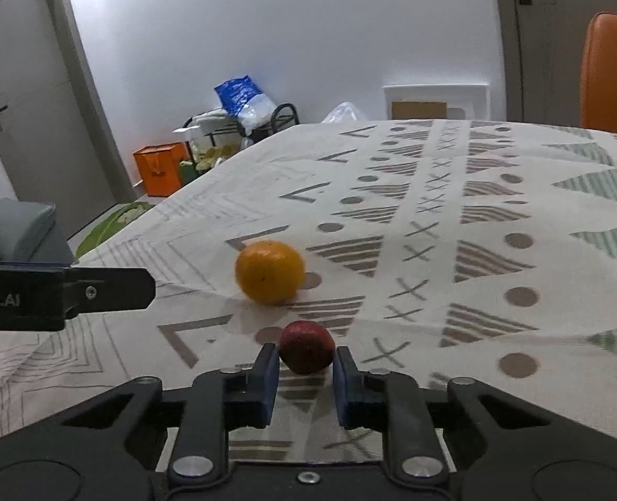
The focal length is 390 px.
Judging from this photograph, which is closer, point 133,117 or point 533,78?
point 533,78

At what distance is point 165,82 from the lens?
212.9cm

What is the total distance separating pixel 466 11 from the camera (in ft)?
4.058

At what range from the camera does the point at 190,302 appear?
23.8 centimetres

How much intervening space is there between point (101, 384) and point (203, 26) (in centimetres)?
210.6

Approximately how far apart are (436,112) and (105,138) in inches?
82.78

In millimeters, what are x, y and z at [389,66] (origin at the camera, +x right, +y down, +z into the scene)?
(346, -794, 1528)

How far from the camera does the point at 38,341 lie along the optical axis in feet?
0.765

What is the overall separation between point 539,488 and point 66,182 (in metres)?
2.825

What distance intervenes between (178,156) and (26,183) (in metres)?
1.044

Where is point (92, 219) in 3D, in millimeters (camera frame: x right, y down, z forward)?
(-1537, -229, 2491)

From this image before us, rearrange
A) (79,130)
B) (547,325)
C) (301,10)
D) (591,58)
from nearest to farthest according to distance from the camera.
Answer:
1. (547,325)
2. (591,58)
3. (301,10)
4. (79,130)

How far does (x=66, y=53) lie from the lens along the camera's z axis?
2008 mm

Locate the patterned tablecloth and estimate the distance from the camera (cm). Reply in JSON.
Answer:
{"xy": [481, 208], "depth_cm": 24.8}

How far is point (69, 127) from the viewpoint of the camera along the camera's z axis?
2212 millimetres

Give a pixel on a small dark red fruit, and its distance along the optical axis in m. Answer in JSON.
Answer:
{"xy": [307, 347], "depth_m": 0.139}

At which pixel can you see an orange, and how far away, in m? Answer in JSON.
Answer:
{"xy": [269, 271], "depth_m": 0.208}

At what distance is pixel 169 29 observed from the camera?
1.891m

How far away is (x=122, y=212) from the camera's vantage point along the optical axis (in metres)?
2.437

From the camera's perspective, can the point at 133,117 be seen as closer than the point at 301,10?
No
